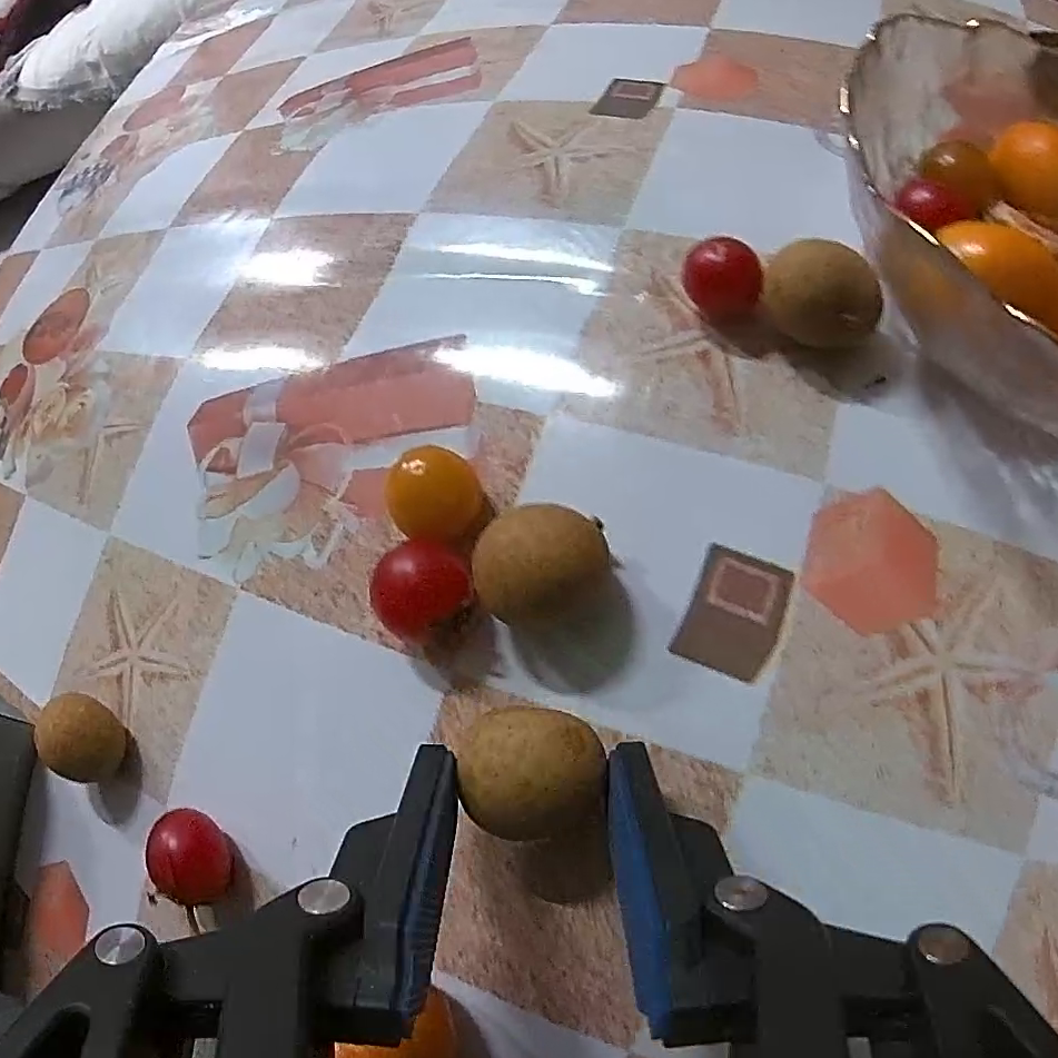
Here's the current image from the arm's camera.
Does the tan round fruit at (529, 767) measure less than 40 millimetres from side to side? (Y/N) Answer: Y
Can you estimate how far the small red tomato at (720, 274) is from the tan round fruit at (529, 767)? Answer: 12 centimetres
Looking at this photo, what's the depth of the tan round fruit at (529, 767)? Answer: Roughly 11 centimetres from the viewpoint.
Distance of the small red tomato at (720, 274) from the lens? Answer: Roughly 14 centimetres from the viewpoint.
